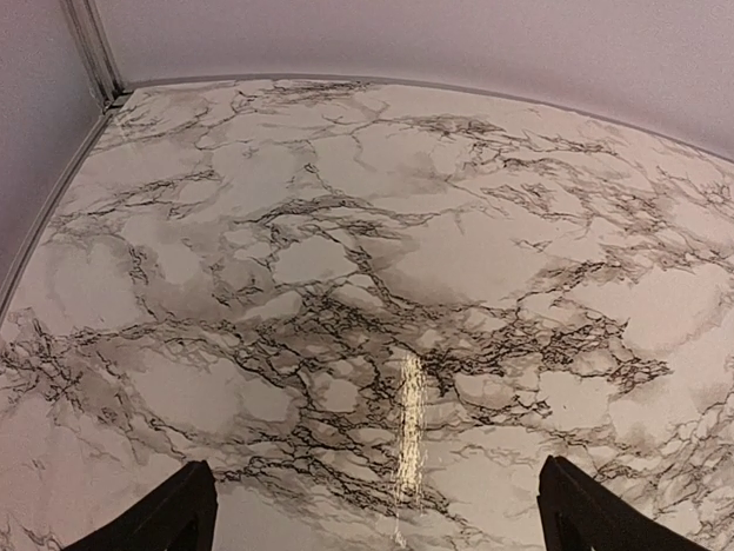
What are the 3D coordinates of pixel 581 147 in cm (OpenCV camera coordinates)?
(23.1, -13.9, 37.2)

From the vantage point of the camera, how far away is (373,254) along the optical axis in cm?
28.4

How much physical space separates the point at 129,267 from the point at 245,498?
190 mm

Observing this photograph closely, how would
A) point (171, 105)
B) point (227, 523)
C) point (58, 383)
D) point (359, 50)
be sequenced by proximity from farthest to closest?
1. point (359, 50)
2. point (171, 105)
3. point (58, 383)
4. point (227, 523)

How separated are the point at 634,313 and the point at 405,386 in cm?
19.7

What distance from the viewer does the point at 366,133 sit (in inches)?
14.04

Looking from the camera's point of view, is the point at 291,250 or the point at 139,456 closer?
the point at 139,456

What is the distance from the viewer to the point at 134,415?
214 millimetres

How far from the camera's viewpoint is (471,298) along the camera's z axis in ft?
0.882

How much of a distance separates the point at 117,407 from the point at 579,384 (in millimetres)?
309

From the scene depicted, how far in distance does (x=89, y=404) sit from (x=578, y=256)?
382mm

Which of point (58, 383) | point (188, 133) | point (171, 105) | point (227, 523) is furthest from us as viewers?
point (171, 105)

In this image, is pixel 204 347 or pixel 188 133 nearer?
pixel 204 347

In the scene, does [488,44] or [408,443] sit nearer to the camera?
[408,443]

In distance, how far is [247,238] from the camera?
0.944ft

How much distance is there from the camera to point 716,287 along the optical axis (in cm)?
28.6

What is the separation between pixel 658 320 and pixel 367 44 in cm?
41.2

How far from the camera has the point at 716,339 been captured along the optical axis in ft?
0.843

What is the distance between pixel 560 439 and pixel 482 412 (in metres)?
0.056

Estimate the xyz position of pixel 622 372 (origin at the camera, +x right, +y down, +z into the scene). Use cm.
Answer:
(18.5, 7.0, 24.2)

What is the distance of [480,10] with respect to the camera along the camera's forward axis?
35.6cm

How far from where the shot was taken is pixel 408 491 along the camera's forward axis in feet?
0.660

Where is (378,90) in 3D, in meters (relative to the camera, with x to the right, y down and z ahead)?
(0.012, -0.200, 0.398)
